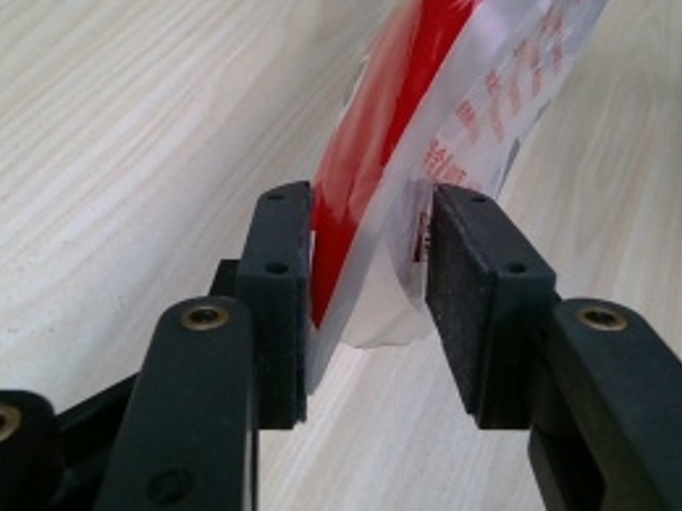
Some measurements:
A string stretched from the point at (142, 137) to the bag at (410, 87) would measure 197 mm.
In the comparison between the bag at (410, 87) and the point at (601, 362), the closer to the camera is the point at (601, 362).
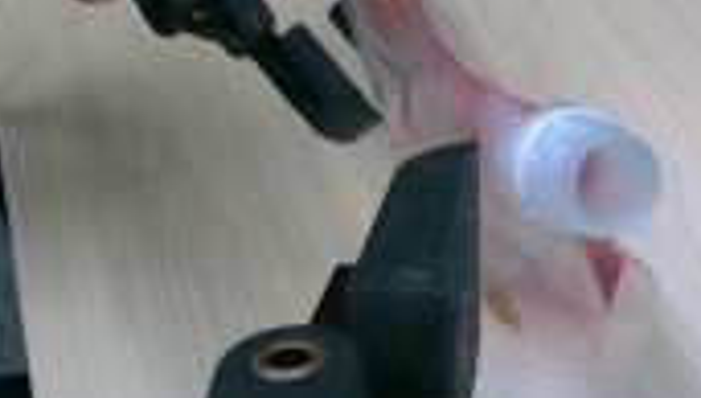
A string stretched from the open spout at (584, 166) to the point at (276, 297) would measure 244 mm.
In the comparison between the open spout at (584, 166) and the point at (55, 92), the closer to the camera is the open spout at (584, 166).
